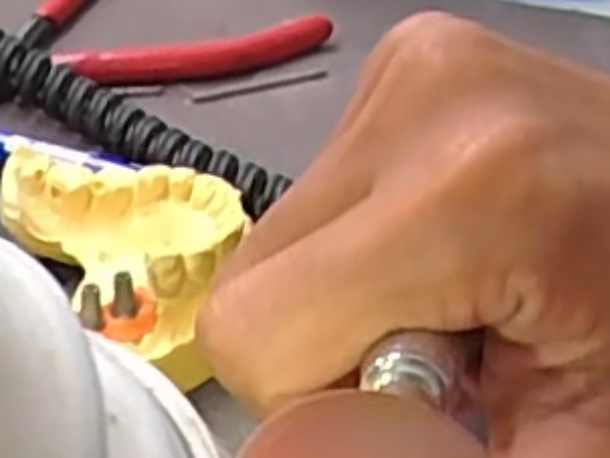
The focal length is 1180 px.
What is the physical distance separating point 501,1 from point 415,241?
243mm

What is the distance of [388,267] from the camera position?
0.551ft

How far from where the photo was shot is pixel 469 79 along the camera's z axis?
180 millimetres

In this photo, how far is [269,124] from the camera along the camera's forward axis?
1.116ft

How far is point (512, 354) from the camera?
0.183m

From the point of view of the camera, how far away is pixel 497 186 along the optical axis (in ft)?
0.545

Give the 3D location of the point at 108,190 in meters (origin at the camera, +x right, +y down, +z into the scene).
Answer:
(-0.047, -0.009, 0.280)

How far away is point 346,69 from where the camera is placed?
0.365 metres

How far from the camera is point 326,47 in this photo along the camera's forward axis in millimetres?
367

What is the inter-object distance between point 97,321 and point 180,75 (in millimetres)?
127

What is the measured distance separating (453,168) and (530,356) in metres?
0.033

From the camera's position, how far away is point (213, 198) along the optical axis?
27.3cm

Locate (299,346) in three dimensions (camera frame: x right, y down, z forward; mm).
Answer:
(-1, 17, 172)

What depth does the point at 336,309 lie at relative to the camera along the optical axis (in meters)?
0.170

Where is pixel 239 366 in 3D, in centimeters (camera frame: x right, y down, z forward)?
(-1.0, 2.0, 17.4)
